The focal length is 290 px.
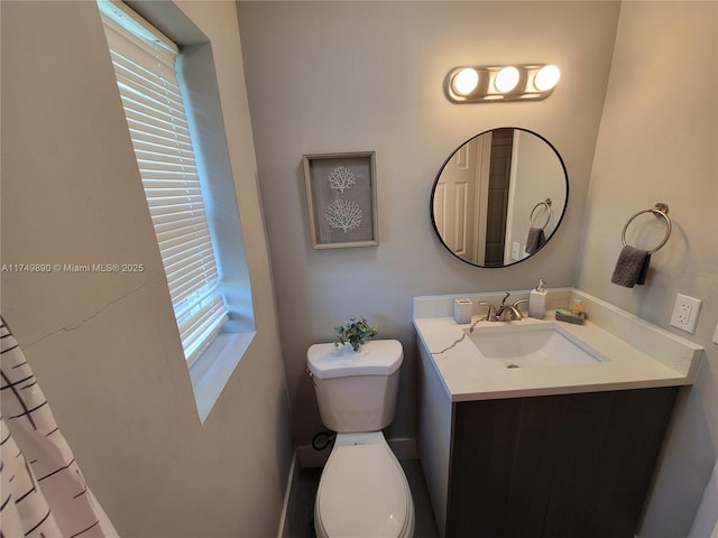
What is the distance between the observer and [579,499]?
3.67ft

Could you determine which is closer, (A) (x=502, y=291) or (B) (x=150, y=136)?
(B) (x=150, y=136)

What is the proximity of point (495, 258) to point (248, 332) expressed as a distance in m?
1.18

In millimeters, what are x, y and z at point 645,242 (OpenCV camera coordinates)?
(1097, -101, 1093)

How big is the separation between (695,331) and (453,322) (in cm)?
80

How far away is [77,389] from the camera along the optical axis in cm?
39

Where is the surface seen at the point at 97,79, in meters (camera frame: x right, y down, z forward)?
(-0.42, -0.31, 0.46)

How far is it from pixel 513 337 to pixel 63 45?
1.66m

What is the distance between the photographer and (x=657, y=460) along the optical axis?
110 centimetres

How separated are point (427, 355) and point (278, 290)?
0.77 metres

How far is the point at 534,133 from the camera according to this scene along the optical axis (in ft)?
4.15

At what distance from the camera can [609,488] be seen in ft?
3.66

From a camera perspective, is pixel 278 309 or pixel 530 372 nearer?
pixel 530 372

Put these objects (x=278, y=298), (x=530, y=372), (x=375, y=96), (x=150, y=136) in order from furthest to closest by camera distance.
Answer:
(x=278, y=298), (x=375, y=96), (x=530, y=372), (x=150, y=136)

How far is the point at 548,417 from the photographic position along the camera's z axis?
1005mm

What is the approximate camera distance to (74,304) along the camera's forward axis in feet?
1.29

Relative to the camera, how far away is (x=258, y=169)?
1257 millimetres

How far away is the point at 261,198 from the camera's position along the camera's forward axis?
129cm

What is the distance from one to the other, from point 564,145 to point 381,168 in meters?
0.84

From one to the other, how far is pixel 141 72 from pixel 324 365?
118 centimetres

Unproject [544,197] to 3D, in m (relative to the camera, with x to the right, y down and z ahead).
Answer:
(0.87, -0.33, 1.34)

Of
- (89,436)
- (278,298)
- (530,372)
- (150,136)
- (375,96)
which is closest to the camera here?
(89,436)

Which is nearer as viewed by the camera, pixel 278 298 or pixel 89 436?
pixel 89 436
